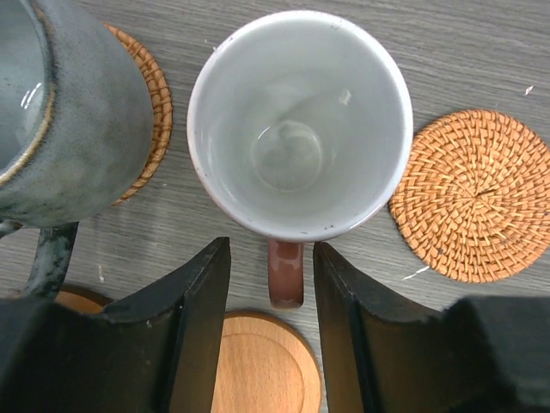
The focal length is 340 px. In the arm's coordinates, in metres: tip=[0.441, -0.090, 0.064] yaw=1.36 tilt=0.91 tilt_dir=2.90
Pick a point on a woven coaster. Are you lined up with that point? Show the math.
Woven coaster: pixel (470, 201)
Where the gripper would land if lowered straight down: (269, 246)
Error right in the image ≈ 0.115 m
Error up in the image ≈ 0.023 m
Image right, in the arm's axes = (cos(yaw), sin(yaw)) = (cos(1.36), sin(1.36)) = (0.209, 0.978)
Image up, in the arm's axes = (-sin(yaw), cos(yaw)) = (-0.978, 0.209)
Move = error right * image right + error up * image up = 0.115 * (0.209, 0.978) + 0.023 * (-0.978, 0.209) = (0.002, 0.117) m
Target = tip + move = (0.441, -0.090) + (0.002, 0.117) = (0.443, 0.027) m
Length of the move = sqrt(0.002^2 + 0.117^2) = 0.117 m
Lined up (within 0.02 m)? 0.117 >= 0.02, so no
